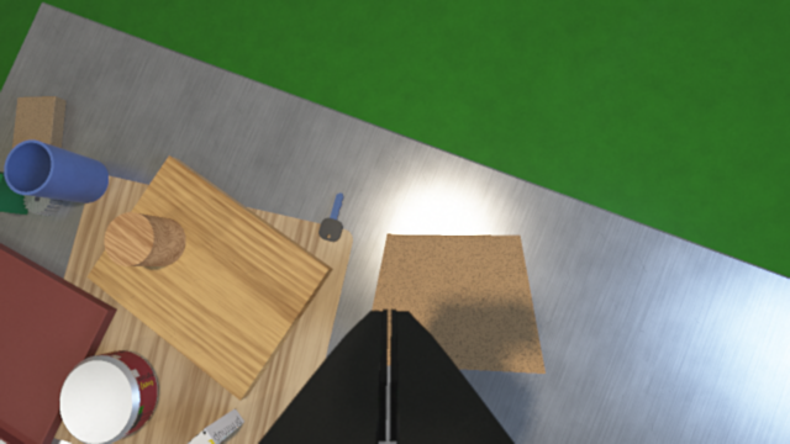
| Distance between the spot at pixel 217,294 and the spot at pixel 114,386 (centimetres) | 13 |
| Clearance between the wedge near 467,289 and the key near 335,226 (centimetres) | 5 |
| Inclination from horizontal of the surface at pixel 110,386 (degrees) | 0 |
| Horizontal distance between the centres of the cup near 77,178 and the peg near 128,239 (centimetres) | 13 |
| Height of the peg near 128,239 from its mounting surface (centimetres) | 5 |
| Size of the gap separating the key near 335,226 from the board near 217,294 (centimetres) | 2 |
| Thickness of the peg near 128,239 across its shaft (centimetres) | 5 |
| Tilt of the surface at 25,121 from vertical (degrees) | 90 |
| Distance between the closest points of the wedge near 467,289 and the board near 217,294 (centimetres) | 5 |
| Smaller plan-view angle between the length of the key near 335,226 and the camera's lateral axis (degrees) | 74 |
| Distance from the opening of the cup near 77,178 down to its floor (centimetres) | 6 |
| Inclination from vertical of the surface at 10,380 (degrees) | 90 |
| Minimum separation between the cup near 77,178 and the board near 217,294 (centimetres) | 5 |
